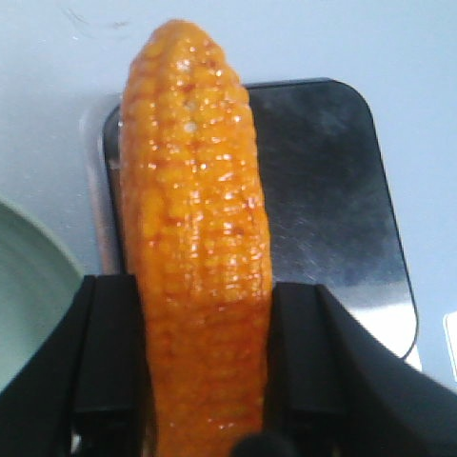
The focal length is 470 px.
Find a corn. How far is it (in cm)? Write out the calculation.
Position in the image: (196, 228)
Edge pixels: (126, 247), (268, 229)
Size in the image = sqrt((268 - 126)^2 + (247 - 229)^2) = 143 px
Real size: about 3.3 cm
Depth = focal length * real size / size in the image = 470 * 3.3 / 143 = 10.8 cm
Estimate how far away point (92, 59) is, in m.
0.233
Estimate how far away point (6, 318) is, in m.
0.196
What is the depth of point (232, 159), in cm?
10.7
